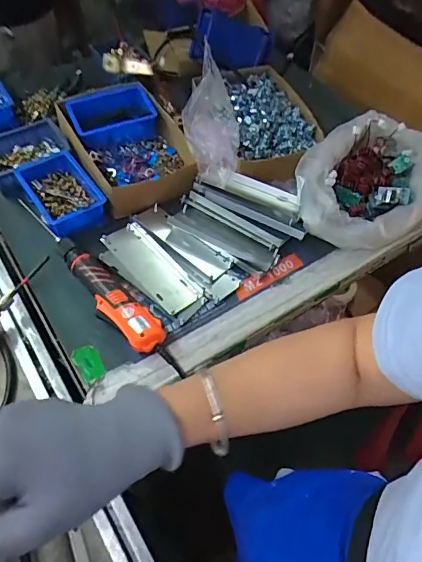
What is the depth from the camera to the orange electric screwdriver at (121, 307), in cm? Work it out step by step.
Edges: (65, 251), (158, 346)
Physical span across the line of sight: about 19.5 cm
Apparent span = sqrt((158 - 65)^2 + (346 - 251)^2) = 133 px
Focal length: about 450 px
Distance = focal length * physical span / apparent span = 450 * 19.5 / 133 = 66.0 cm
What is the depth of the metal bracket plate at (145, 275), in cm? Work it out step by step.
Edges: (114, 232), (187, 308)
Physical span across the line of sight: about 16.6 cm
Apparent span = sqrt((187 - 114)^2 + (308 - 232)^2) = 105 px
Distance = focal length * physical span / apparent span = 450 * 16.6 / 105 = 71.1 cm
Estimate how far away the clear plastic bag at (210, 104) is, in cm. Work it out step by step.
Edges: (205, 39), (223, 187)
Physical span across the line of sight: about 24.9 cm
Apparent span = sqrt((223 - 205)^2 + (187 - 39)^2) = 149 px
Distance = focal length * physical span / apparent span = 450 * 24.9 / 149 = 75.2 cm
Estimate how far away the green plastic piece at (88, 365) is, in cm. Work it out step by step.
Edges: (78, 347), (98, 380)
Physical span across the line of sight: about 5.3 cm
Apparent span = sqrt((98 - 78)^2 + (380 - 347)^2) = 39 px
Distance = focal length * physical span / apparent span = 450 * 5.3 / 39 = 61.2 cm
